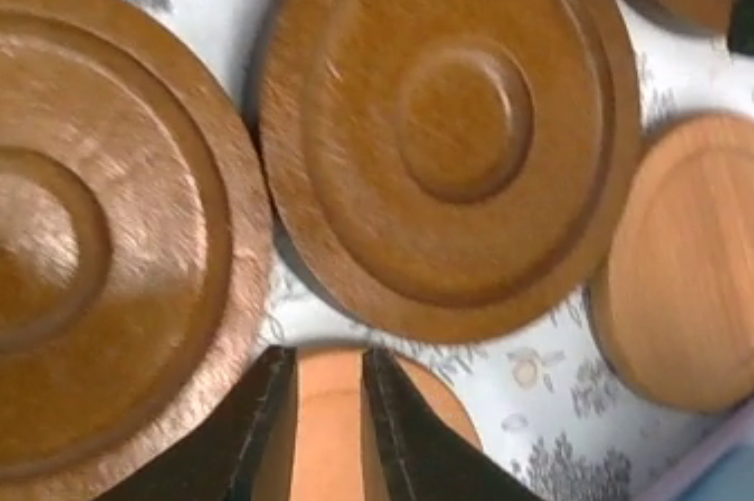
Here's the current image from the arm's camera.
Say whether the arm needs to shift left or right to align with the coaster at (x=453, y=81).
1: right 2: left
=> 1
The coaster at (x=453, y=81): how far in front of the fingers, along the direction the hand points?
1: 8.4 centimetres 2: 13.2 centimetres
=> 1
